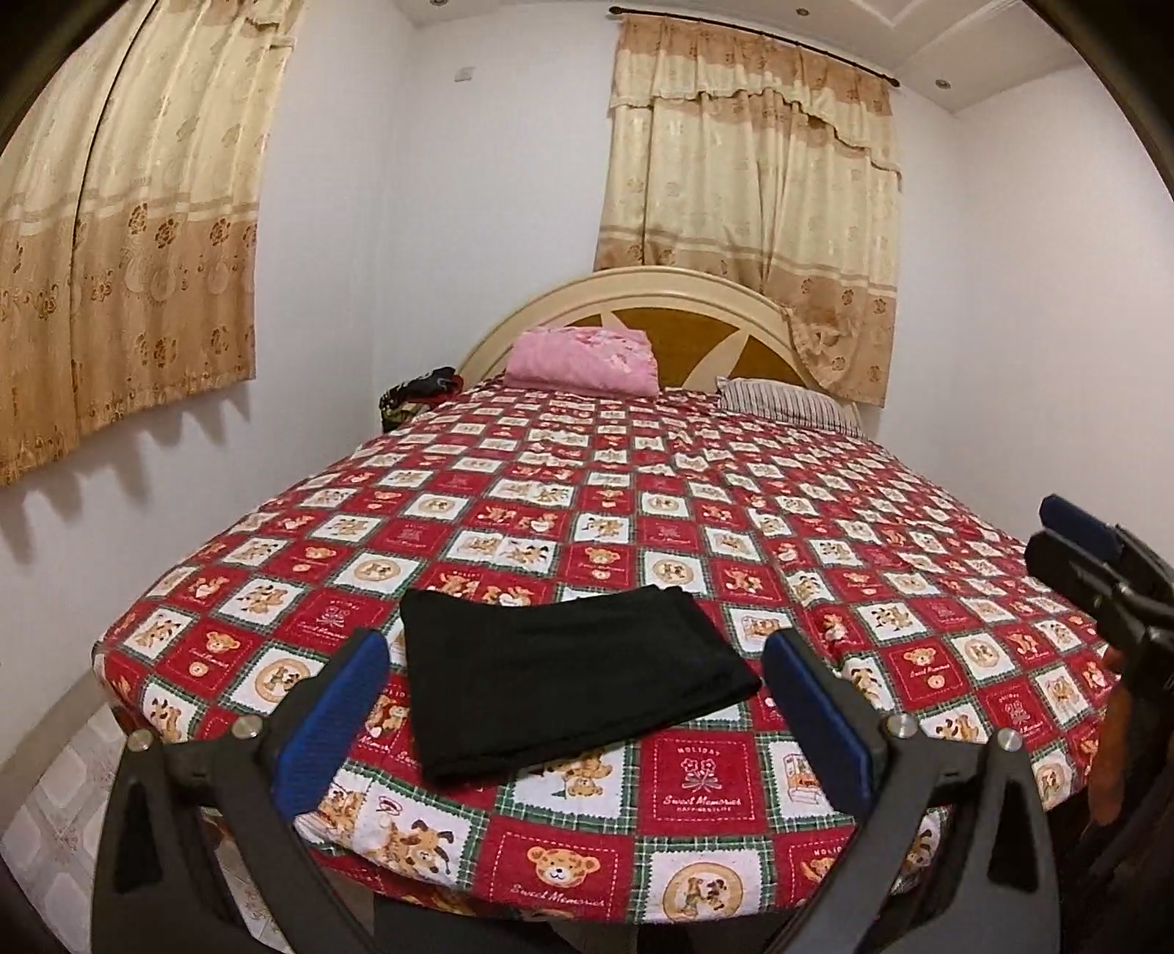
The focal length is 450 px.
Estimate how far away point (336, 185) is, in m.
1.36
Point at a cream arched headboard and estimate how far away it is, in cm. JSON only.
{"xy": [711, 329], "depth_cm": 180.1}
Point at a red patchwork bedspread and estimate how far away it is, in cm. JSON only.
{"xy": [511, 498], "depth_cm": 70.0}
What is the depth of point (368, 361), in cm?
201.8
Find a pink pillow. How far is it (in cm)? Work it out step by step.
Position in the image: (605, 362)
Edges: (508, 357), (656, 363)
Size in pixels = sqrt((656 - 508)**2 + (363 - 357)**2) = 148 px
Actual size ~ 54.7 cm
Depth = focal length * actual size / size in pixels = 450 * 54.7 / 148 = 166.3 cm
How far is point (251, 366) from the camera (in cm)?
113.8
